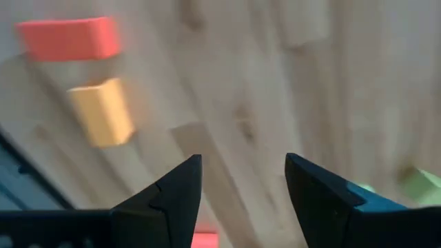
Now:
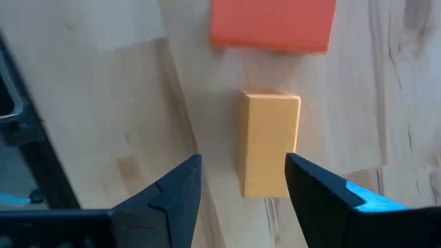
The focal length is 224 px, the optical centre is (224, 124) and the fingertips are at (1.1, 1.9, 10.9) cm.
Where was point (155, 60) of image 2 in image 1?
[27, 70]
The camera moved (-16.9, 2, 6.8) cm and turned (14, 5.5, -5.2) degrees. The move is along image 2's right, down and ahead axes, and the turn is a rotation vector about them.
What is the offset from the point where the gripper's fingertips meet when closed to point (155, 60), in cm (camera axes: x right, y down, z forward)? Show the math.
In image 1: (27, 70)
Lens distortion: small
With the camera's turn undone = (27, 70) rotated by (-14, -5.5, 5.2) degrees = (-2, 104)
Disparity in x = -2 - 155 = -157 px
Pixels from centre = -2 - 224 = -226 px
Depth = (focal length * move right - pixels from centre * move ahead) / disparity = (224 * (-16.9) - (-226) * 6.8) / (-157) = (-3785.6 - (-1536.8)) / (-157) = -2248.8 / (-157) = 14.3 cm
Right of the camera = (x - centre x) * depth / focal length = (155 - 224) * 14.3 / 224 = -4.4 cm
Down from the camera = (y - centre y) * depth / focal length = (60 - 124) * 14.3 / 224 = -4.1 cm
From the fingertips = (right, down, depth) - fingertips = (-4.4, -4.1, 14.3) - (1.1, 1.9, 10.9) = (-5.5, -6.0, 3.4) cm
Between the fingers? no
